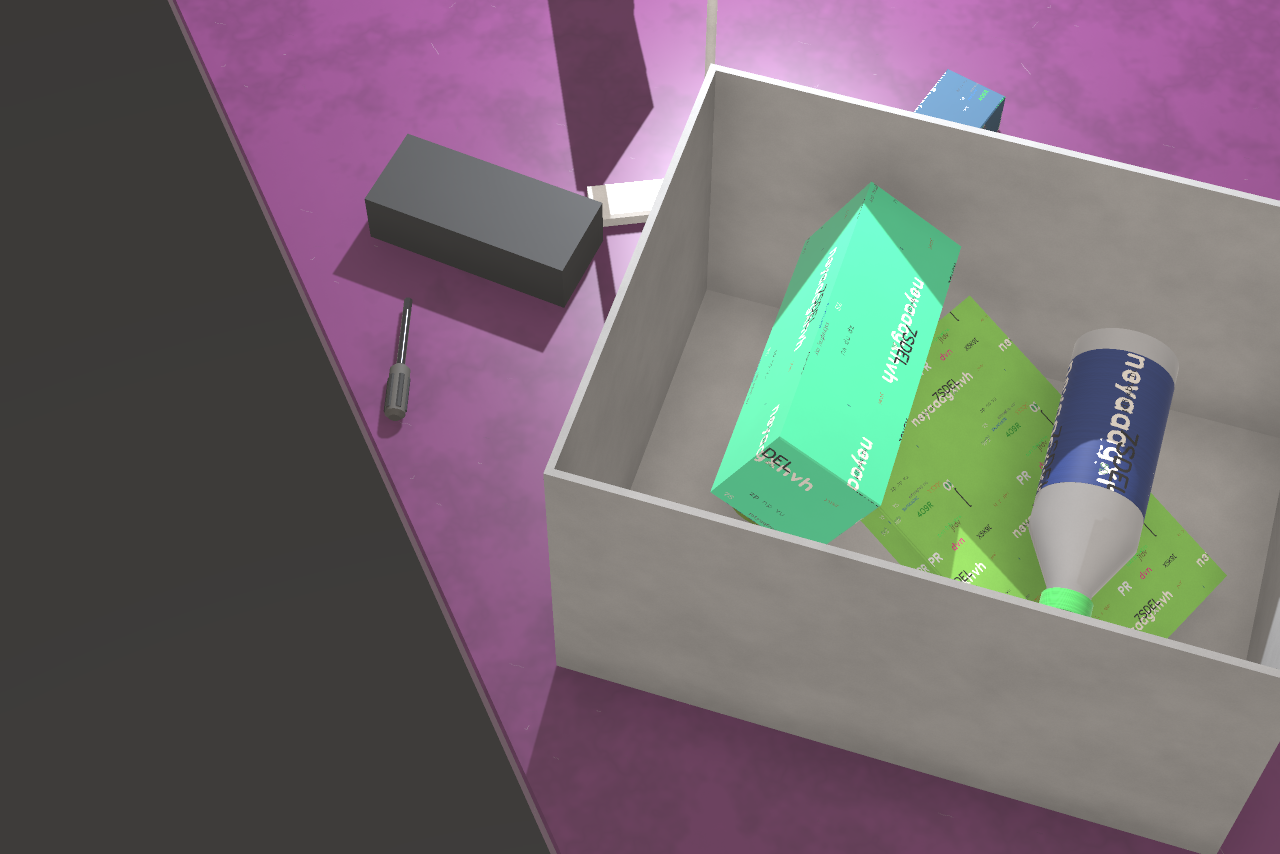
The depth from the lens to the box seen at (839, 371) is 4.1 ft.
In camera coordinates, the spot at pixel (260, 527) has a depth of 7.3 ft.
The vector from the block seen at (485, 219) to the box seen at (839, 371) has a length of 1.1 ft.
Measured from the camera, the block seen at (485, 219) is 4.9 ft away.
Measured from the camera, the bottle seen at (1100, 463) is 4.2 ft away.
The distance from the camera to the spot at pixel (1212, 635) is 4.5 ft.
